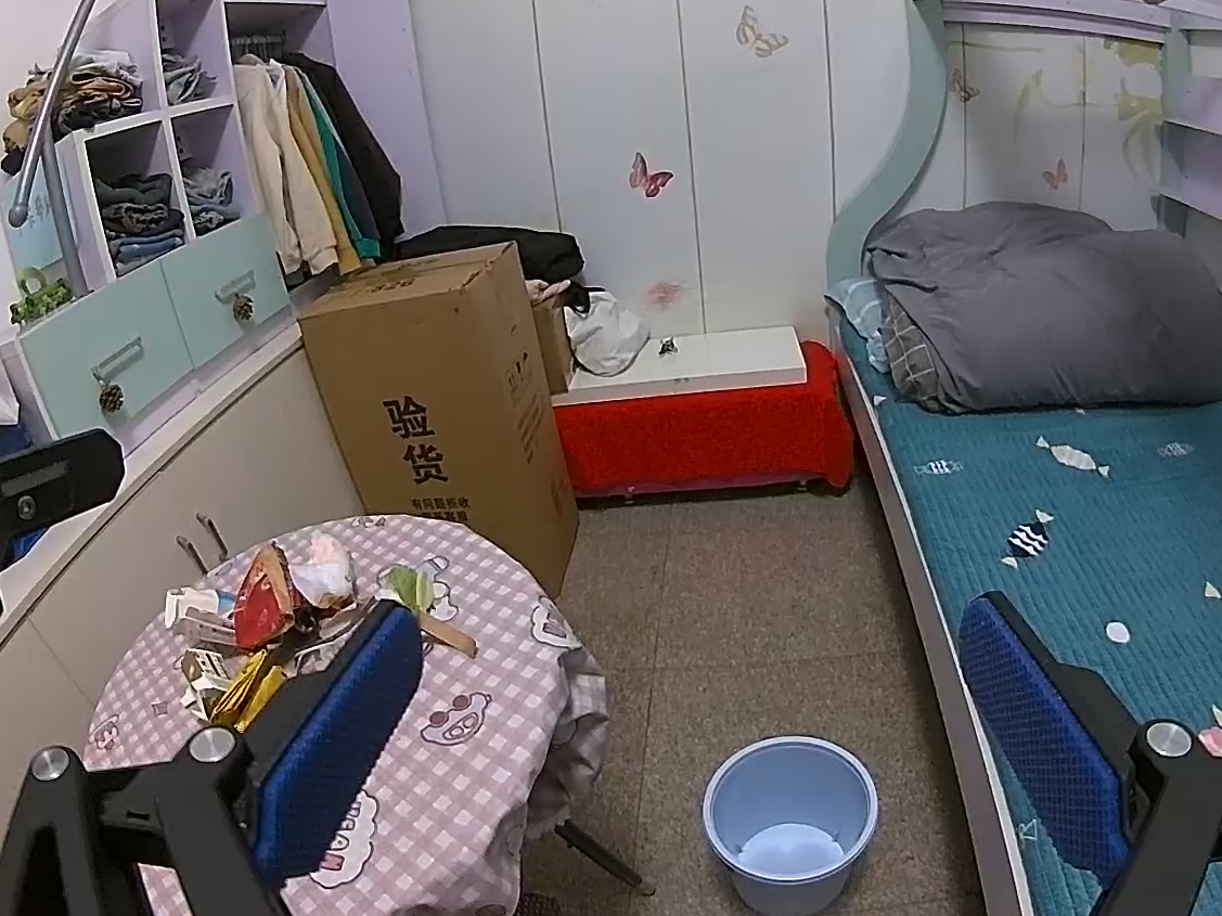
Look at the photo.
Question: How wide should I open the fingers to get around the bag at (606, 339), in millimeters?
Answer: 227 millimeters.

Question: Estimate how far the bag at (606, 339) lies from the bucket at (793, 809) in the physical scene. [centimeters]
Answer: 126.9 centimeters.

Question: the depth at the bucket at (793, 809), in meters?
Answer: 0.979 meters.

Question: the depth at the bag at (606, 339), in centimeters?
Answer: 181.1 centimeters.

